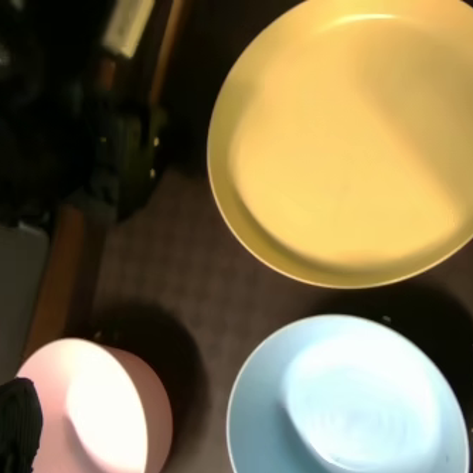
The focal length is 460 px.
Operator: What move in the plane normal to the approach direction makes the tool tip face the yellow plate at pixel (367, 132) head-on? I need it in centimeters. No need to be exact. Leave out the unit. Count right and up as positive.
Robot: (+6, +2)
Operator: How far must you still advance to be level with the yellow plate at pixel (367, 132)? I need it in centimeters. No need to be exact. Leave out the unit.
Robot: 22
